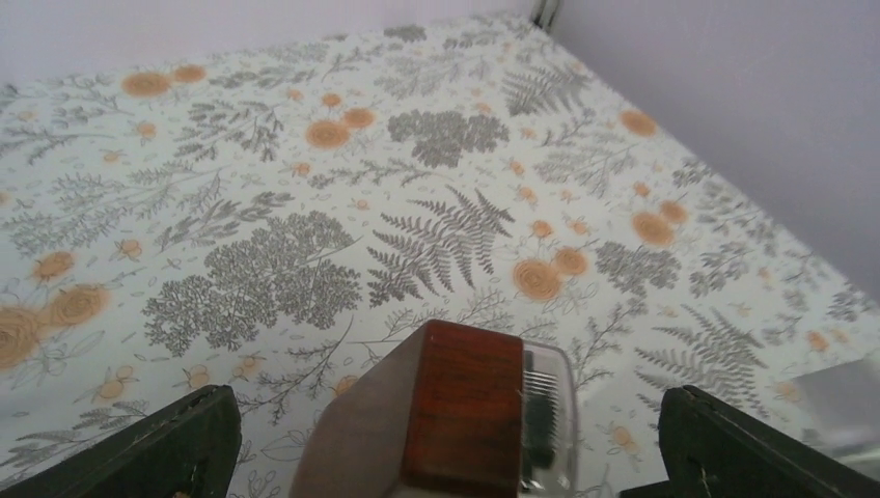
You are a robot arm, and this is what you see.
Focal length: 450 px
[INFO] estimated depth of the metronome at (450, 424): 9.5 cm
